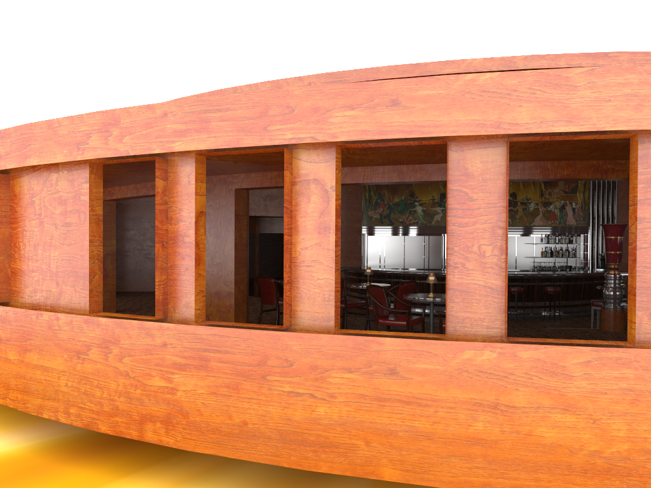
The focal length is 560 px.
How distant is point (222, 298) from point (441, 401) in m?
4.52

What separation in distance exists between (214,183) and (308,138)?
3.95 meters

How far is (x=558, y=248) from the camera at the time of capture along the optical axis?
15.8 metres

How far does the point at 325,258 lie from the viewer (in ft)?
14.8

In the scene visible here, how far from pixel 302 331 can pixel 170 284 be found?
1.35 meters

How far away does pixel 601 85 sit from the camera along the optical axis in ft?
12.5

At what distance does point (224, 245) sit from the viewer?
7.91m

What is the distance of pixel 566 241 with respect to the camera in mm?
15555

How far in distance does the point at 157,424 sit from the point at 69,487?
104cm

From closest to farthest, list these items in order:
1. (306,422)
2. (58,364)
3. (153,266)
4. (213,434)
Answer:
(306,422), (213,434), (58,364), (153,266)

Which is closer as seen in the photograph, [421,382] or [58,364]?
[421,382]

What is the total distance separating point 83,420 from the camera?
532 cm

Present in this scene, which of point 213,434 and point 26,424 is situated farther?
point 26,424

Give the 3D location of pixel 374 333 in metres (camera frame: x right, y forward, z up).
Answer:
(0.38, 4.29, -0.62)

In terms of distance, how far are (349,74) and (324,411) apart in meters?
4.46

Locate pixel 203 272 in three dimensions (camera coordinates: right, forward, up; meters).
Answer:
(-1.06, 4.90, -0.18)

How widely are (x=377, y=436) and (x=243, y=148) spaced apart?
2560 millimetres

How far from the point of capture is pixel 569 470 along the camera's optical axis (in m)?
3.87

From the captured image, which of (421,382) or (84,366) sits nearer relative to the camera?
(421,382)

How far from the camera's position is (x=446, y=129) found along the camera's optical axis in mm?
4019

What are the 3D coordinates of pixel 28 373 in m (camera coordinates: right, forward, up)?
(-3.04, 5.76, -1.25)

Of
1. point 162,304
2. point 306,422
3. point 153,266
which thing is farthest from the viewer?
point 153,266

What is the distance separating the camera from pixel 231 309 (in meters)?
7.84
